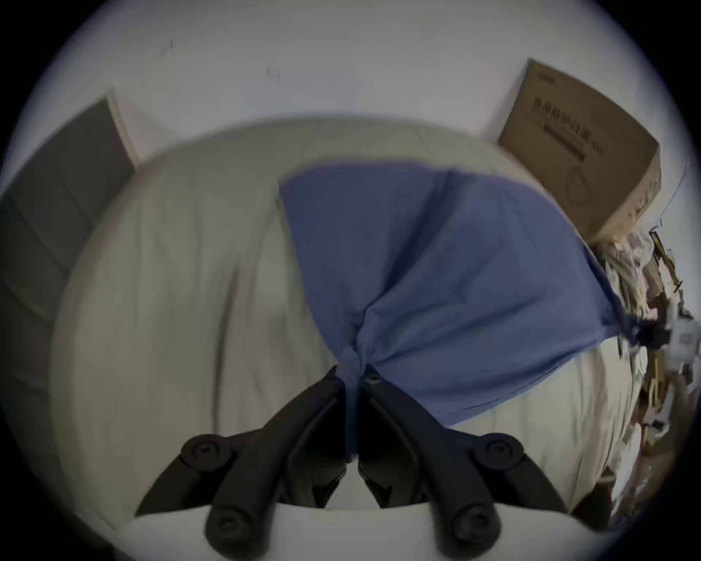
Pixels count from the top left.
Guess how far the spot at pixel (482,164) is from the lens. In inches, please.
about 14.3 inches

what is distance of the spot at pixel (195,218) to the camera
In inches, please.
about 8.6 inches

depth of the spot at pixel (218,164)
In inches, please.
about 11.3 inches

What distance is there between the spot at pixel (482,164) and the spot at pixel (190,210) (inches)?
about 22.4 inches

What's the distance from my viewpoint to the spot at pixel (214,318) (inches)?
about 6.4 inches

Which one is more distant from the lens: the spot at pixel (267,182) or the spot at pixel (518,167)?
the spot at pixel (518,167)

